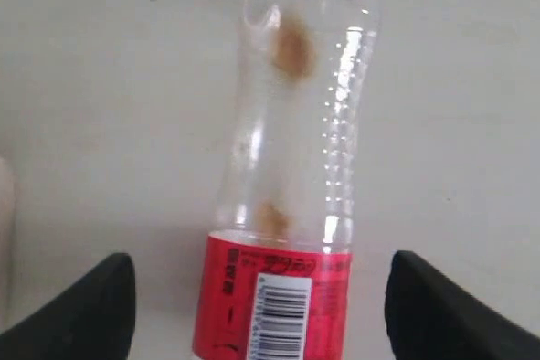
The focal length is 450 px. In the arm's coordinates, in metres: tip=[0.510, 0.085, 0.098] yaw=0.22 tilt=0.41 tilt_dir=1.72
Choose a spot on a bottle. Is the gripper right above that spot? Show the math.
Bottle: at (285, 238)
Spot straight below the gripper: (257, 257)
Offset right in the image ≈ 0.016 m
Offset up in the image ≈ 0.001 m
Image right, in the arm's axes = (cos(yaw), sin(yaw)) = (cos(0.22), sin(0.22)) = (0.976, 0.218)
Image up, in the arm's axes = (-sin(yaw), cos(yaw)) = (-0.218, 0.976)
Move = offset right × image right + offset up × image up = 0.016 × (0.976, 0.218) + 0.001 × (-0.218, 0.976) = (0.015, 0.004) m
New position = tip + move = (0.510, 0.085) + (0.015, 0.004) = (0.525, 0.089) m
Length of the move = √(0.015² + 0.004²) = 0.016 m
Lined up (within 0.02 m)? 0.016 < 0.02, so yes
